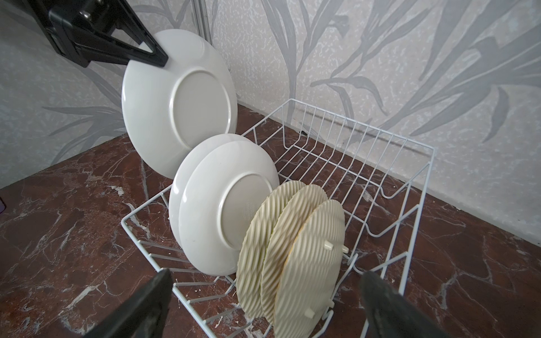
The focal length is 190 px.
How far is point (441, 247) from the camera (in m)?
0.361
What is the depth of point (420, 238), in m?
0.372
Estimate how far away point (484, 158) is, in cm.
38.7
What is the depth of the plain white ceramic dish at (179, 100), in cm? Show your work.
Real size ≈ 16.7 cm
Edge pixels: (128, 133), (223, 61)
Apparent size = √((223 − 128)² + (133 − 61)²) = 119 px
Distance from the camera = focal length × real size / apparent size = 190 × 16.7 / 119 = 26.7 cm
